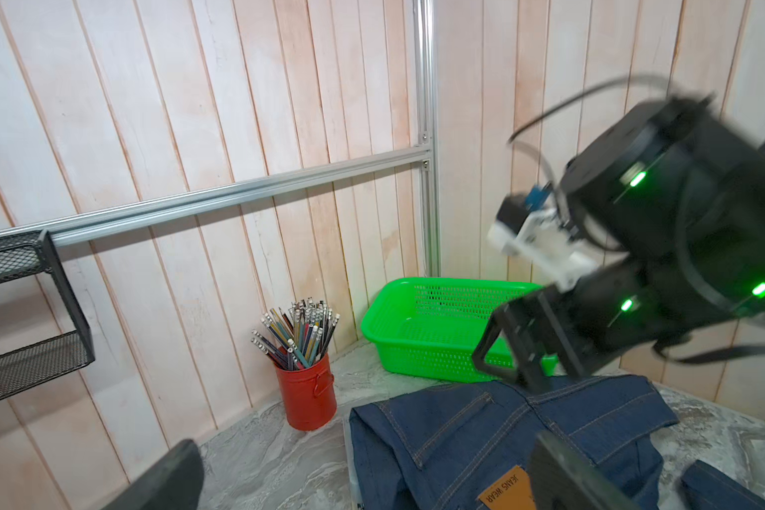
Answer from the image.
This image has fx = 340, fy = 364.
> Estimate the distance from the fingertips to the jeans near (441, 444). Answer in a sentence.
Distance is 368 millimeters.
